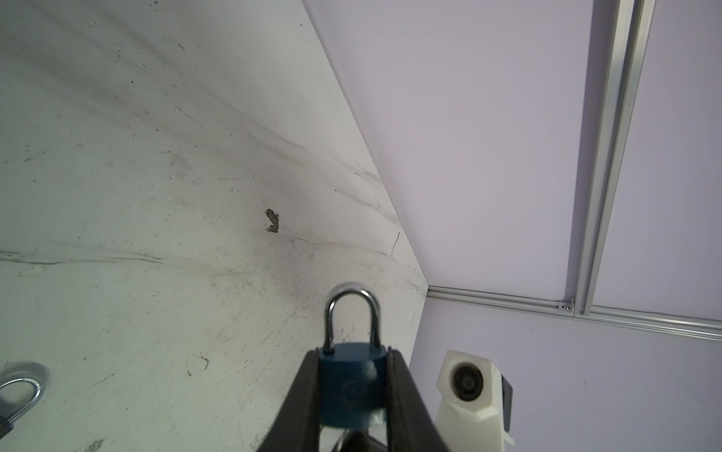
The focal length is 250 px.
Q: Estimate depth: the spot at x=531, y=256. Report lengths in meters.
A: 0.607 meters
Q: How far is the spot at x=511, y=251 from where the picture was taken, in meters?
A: 0.623 meters
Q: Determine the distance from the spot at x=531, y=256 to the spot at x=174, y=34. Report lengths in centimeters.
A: 74.4 centimeters
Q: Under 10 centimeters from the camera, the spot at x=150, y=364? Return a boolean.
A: false
